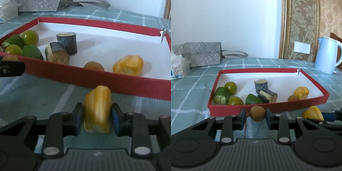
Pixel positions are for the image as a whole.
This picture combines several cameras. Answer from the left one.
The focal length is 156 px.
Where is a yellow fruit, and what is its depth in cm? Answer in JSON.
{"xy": [97, 109], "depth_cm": 12.7}
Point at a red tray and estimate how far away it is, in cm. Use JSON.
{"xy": [122, 80], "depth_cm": 18.4}
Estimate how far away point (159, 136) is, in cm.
7.9
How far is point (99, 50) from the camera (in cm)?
30.0
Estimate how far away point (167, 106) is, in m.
0.18
